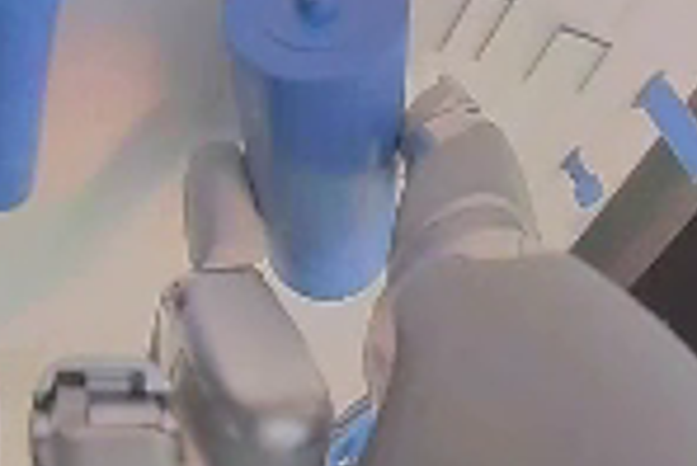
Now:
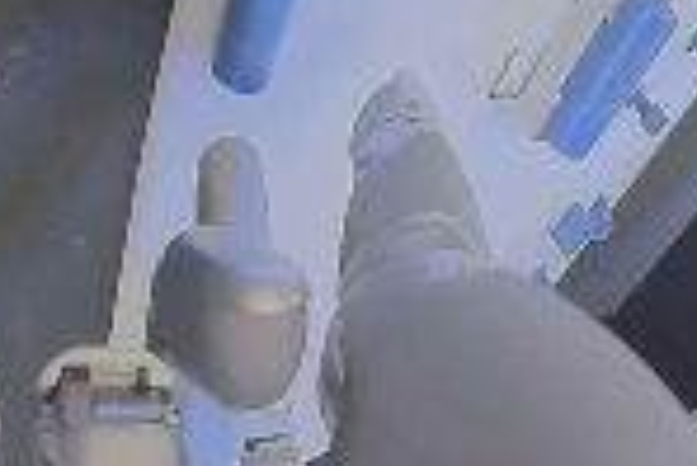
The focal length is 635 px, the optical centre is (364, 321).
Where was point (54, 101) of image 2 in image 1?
out of view
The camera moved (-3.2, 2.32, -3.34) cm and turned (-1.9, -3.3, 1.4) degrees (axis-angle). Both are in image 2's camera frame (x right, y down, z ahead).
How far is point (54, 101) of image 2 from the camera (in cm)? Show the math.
Same point in image 1: out of view, so can't triangulate
Estimated depth ≈ 12.8 cm
